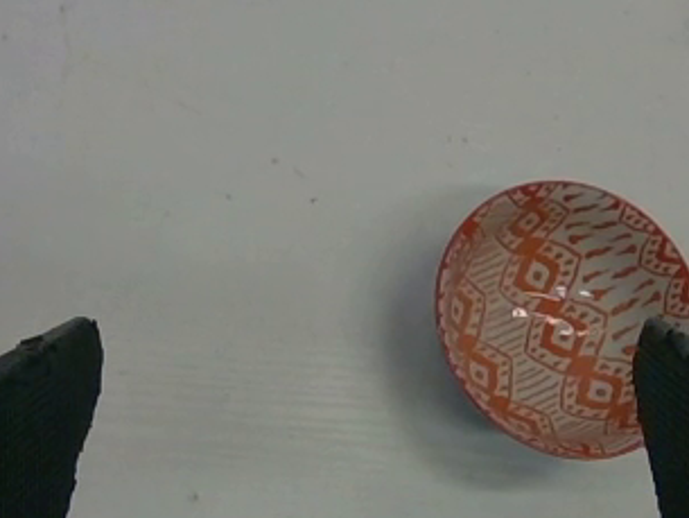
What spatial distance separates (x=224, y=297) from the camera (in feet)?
1.284

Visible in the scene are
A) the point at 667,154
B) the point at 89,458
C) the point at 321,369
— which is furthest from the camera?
the point at 667,154

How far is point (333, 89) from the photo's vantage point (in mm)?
429

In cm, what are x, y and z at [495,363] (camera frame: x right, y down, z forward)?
(6.8, 4.6, 39.0)

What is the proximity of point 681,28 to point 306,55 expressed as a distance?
212 millimetres

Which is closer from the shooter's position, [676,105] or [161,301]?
[161,301]

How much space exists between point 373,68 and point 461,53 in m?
0.048

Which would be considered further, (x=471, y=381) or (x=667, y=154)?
(x=667, y=154)

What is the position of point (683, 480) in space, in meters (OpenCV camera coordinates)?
(0.046, 0.030, 0.118)

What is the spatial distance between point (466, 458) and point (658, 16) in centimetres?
26.7

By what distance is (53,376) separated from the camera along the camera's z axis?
0.138 metres

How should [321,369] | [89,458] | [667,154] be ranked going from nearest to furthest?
[89,458]
[321,369]
[667,154]

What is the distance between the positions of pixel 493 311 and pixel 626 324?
0.061m

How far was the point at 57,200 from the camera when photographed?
15.47 inches

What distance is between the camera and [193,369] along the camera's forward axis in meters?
0.380

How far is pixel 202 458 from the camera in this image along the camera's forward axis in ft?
1.213

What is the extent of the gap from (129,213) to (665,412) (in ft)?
1.009

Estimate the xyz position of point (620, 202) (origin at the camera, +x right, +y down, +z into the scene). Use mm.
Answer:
(119, -24, 374)

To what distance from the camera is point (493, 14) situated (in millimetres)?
457

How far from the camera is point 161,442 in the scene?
0.369 meters

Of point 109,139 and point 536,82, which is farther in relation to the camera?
point 536,82

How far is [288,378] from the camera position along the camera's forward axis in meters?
0.384

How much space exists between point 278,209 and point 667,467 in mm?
297
